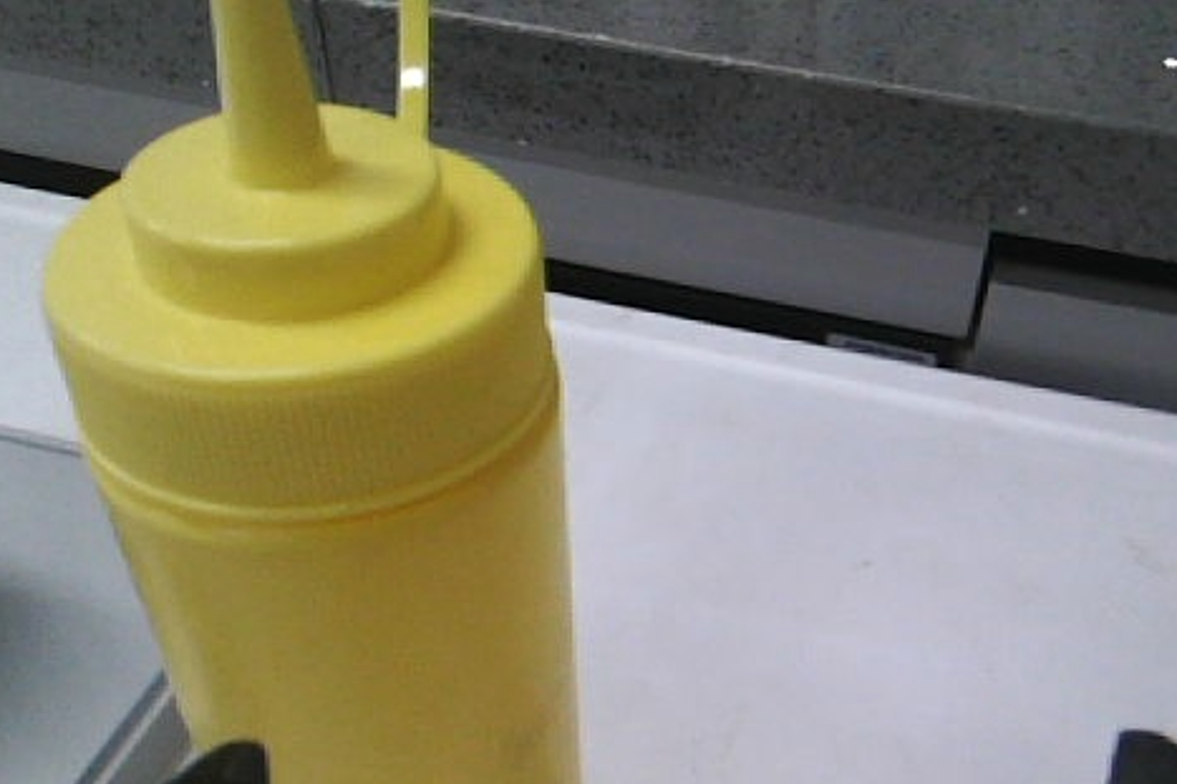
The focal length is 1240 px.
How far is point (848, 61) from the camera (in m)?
0.375
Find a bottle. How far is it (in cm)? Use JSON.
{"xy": [296, 308], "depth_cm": 14.0}
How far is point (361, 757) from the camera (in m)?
0.175
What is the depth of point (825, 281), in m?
0.430
